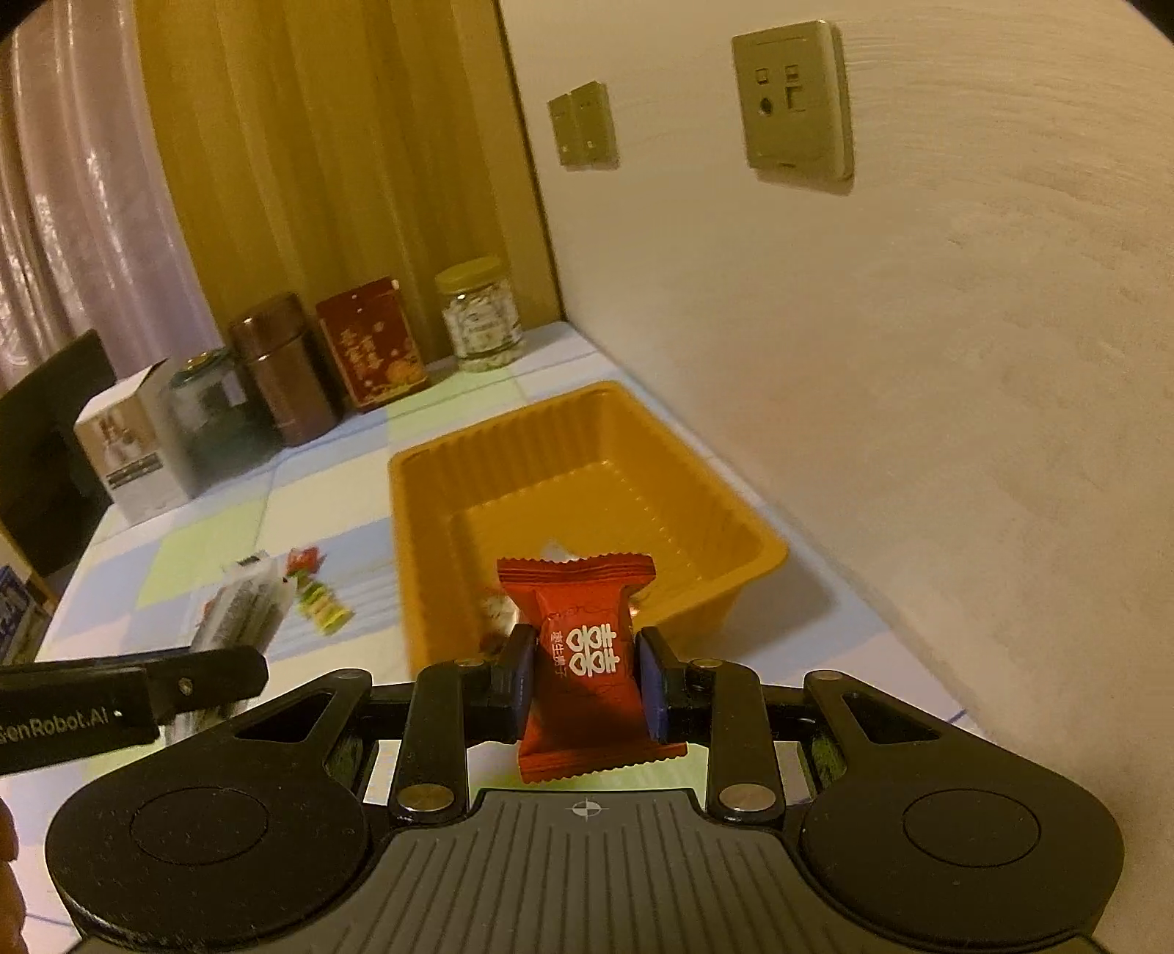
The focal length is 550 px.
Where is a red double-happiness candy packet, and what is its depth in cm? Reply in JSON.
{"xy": [585, 723], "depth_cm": 12.4}
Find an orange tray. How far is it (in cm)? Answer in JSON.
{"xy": [580, 472], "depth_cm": 49.1}
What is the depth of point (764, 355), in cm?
35.0
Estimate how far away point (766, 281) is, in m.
0.314
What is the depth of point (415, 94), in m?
0.557
